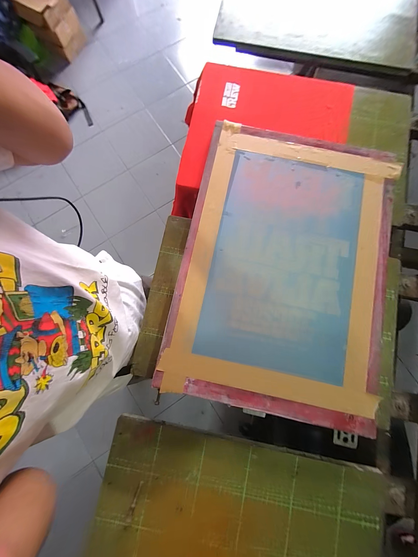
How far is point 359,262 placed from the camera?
1.535 feet

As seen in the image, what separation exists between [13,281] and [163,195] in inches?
58.59

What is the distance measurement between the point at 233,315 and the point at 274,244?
7.69 inches

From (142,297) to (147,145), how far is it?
1.526 metres

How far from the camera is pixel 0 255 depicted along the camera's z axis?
194 millimetres

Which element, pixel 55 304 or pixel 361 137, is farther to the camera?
pixel 361 137

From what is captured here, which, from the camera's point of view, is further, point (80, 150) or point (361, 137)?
point (80, 150)

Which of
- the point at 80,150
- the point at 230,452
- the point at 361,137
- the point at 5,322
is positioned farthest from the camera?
the point at 80,150

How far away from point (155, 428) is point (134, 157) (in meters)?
1.786

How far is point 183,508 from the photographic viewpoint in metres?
0.425

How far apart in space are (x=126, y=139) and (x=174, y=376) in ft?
6.168

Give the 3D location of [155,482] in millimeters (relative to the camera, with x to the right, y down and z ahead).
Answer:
(-115, 439, 432)

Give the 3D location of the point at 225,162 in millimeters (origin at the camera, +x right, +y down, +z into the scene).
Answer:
(42, -295, 510)

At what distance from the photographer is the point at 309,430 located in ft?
3.201

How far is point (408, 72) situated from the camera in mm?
587

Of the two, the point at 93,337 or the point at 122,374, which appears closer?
the point at 93,337

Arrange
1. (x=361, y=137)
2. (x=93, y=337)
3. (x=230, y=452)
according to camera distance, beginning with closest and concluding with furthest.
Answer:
(x=93, y=337), (x=230, y=452), (x=361, y=137)

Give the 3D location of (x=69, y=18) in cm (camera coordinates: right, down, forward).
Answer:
(-102.6, -191.6, 147.5)

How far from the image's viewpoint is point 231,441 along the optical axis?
438 mm

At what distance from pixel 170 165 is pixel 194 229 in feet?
4.340

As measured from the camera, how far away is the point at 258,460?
43.8 centimetres

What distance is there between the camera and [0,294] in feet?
0.608

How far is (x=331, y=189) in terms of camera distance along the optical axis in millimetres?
499
